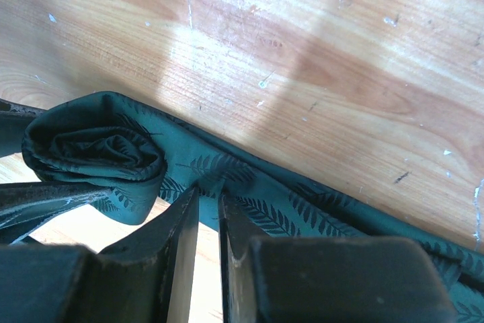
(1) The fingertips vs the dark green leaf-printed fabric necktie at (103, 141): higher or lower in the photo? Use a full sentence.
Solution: In the photo, the fingertips appear lower than the dark green leaf-printed fabric necktie at (103, 141).
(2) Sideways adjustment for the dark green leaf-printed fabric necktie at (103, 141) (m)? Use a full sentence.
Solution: The lateral offset of the dark green leaf-printed fabric necktie at (103, 141) from the gripper fingertips is 0.050 m to the left.
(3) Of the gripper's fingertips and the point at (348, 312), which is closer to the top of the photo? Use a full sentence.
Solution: The gripper's fingertips are nearer the top of the photo than the point at (348, 312).
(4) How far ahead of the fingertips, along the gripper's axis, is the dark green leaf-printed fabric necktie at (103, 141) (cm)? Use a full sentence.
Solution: Moving straight along its axis, the tool tip reaches the level of the dark green leaf-printed fabric necktie at (103, 141) after 1.5 cm.
